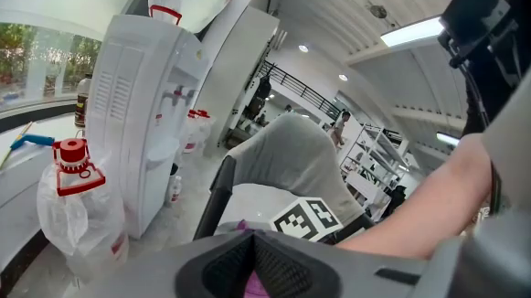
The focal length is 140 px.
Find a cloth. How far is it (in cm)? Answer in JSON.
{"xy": [291, 155], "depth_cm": 47.9}
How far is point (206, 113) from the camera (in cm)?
140.2
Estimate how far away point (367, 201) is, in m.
2.07
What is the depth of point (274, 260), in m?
0.08
